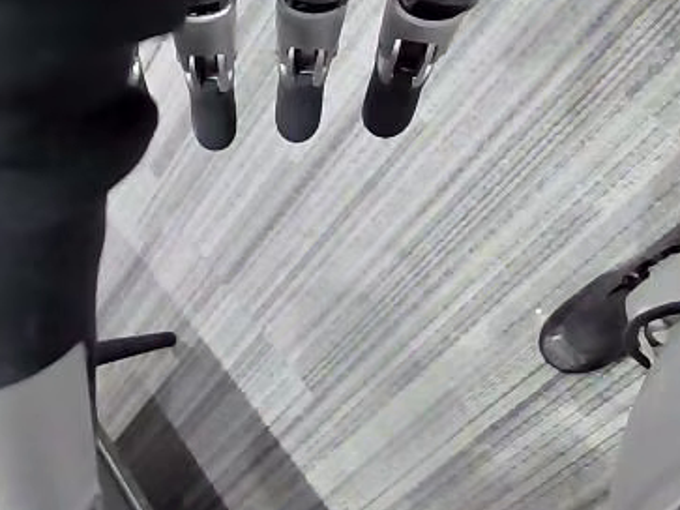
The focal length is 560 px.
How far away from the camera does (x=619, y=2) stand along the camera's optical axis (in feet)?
1.770

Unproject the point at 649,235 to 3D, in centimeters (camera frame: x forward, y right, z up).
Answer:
(54.8, 27.0, 1.9)

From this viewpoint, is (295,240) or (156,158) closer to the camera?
(295,240)

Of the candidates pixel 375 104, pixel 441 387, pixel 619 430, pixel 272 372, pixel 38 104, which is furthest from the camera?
pixel 272 372

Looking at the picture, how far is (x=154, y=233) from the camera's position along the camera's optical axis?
0.882 m

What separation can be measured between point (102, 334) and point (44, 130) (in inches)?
40.37

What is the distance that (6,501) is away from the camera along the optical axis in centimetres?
6.8

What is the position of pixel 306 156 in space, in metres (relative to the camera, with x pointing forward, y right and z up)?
(0.720, -0.045, 0.127)

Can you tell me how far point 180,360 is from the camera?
873 millimetres

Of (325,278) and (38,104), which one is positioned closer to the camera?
(38,104)

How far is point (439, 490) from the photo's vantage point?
26.50 inches

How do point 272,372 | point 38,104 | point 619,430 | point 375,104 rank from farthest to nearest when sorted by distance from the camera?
1. point 272,372
2. point 619,430
3. point 375,104
4. point 38,104

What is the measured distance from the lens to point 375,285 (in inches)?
27.08

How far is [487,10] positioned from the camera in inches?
23.41

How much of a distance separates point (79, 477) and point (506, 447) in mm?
613

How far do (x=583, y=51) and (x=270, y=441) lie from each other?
601 millimetres

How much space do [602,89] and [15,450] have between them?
0.589 meters

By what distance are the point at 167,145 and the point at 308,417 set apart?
45.5 centimetres

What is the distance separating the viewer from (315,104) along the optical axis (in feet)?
0.600

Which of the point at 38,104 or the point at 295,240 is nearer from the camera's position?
the point at 38,104

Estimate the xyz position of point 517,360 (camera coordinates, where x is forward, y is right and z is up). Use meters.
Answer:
(0.616, 0.177, -0.106)

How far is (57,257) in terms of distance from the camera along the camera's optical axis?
57 mm

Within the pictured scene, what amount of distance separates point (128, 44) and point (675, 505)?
7.83 inches
